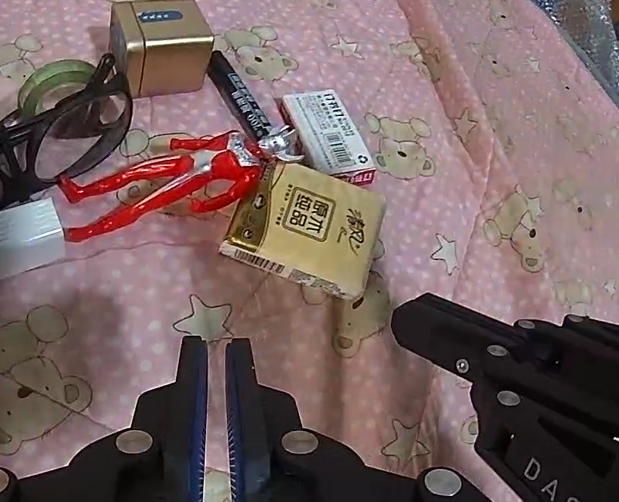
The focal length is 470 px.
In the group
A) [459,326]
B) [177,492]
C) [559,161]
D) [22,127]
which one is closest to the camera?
[177,492]

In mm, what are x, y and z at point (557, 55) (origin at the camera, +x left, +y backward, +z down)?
(-374, -562, -269)

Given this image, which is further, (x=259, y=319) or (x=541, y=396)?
(x=259, y=319)

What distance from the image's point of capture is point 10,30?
23.6 cm

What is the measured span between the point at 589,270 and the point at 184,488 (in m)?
0.42

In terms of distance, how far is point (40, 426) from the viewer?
16.2 centimetres

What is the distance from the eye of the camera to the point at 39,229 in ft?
0.57

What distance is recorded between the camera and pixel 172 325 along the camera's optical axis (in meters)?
0.21

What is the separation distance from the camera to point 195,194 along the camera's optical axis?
22.5 cm

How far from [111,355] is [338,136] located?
0.594ft

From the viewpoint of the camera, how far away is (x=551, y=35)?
57.3cm

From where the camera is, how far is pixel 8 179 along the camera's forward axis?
0.18 metres

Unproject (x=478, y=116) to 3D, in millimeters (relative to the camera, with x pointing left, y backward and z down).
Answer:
(-144, -356, -107)

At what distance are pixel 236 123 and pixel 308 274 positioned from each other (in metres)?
0.11

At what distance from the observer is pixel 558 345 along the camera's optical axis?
0.16 meters

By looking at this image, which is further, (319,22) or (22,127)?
(319,22)

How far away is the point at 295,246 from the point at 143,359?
9.0 centimetres

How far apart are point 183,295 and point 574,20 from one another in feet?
2.96

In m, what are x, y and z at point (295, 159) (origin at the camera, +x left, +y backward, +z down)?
(0.007, -0.265, -0.053)

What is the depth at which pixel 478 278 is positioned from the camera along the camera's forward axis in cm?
30.4

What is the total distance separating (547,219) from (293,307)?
268 millimetres

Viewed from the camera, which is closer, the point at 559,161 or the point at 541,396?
the point at 541,396

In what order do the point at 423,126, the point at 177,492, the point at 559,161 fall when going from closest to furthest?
1. the point at 177,492
2. the point at 423,126
3. the point at 559,161
